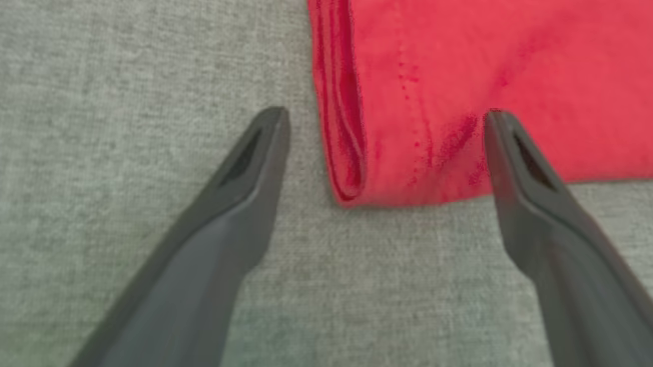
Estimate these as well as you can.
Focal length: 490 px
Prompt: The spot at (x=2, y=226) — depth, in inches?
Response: around 3.5 in

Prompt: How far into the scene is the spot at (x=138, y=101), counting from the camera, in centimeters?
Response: around 9.7 cm

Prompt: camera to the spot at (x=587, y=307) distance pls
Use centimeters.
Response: around 6.6 cm

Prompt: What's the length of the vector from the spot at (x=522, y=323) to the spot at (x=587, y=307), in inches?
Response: around 1.9 in

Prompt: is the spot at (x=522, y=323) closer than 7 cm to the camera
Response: no

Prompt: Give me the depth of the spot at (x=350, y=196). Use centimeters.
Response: around 10.0 cm

